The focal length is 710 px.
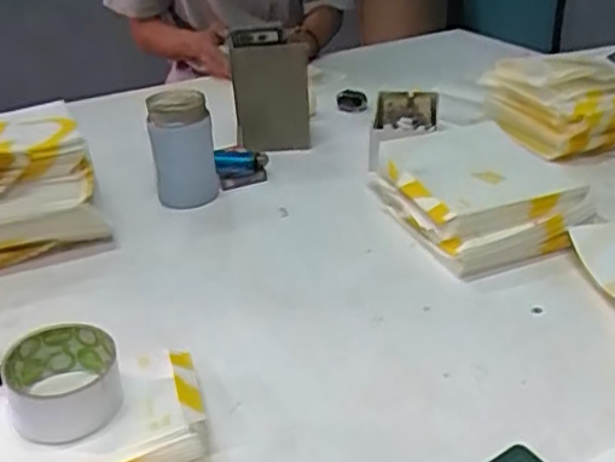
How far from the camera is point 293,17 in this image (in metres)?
1.54

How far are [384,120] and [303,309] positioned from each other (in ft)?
1.37

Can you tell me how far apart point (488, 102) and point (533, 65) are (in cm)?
9.0

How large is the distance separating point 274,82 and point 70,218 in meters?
0.31

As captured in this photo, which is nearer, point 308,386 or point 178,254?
point 308,386

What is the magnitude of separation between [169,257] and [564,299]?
44.4cm

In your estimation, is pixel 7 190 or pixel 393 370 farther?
pixel 7 190

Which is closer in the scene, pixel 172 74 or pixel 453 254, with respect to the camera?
pixel 453 254

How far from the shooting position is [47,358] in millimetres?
589

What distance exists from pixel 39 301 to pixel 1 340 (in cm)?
8.4

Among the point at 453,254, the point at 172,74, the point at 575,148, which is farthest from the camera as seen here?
the point at 172,74

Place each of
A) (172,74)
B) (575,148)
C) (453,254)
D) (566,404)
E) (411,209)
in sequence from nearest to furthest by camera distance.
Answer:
(566,404) → (453,254) → (411,209) → (575,148) → (172,74)

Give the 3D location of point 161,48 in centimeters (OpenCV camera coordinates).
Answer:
(-34.9, -43.4, 169.0)

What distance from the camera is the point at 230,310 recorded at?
2.431ft

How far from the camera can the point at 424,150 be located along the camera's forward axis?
33.96 inches

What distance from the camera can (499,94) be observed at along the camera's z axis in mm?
1057

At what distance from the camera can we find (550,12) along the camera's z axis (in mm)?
2712

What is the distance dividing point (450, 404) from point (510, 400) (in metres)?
0.05

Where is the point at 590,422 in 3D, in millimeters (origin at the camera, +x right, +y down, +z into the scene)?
(218, 147, 548)

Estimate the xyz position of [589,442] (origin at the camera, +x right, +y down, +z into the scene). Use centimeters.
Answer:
(21.0, 15.7, 53.1)

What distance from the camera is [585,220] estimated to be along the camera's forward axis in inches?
29.96

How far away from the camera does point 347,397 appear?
1.890ft

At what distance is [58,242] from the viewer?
83.1 cm
